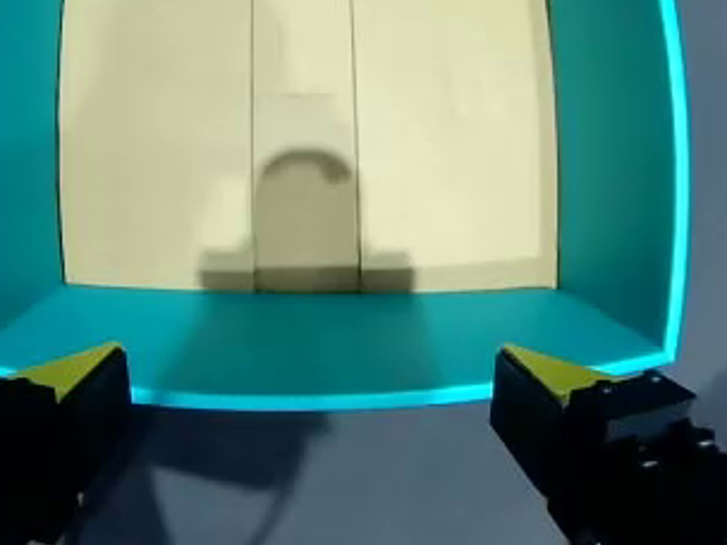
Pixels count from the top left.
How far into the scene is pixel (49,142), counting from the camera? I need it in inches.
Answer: 11.5 inches
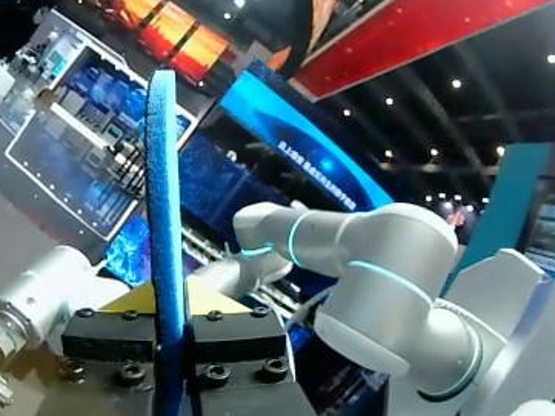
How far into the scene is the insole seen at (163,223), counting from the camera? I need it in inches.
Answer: 3.2 inches
